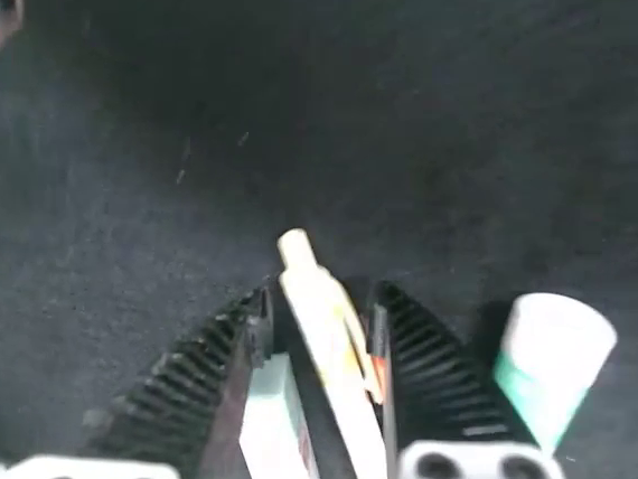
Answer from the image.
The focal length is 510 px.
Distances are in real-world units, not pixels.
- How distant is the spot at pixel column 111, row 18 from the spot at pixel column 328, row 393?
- 110 mm
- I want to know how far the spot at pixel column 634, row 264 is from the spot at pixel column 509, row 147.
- 47 mm
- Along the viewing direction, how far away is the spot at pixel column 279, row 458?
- 137 mm
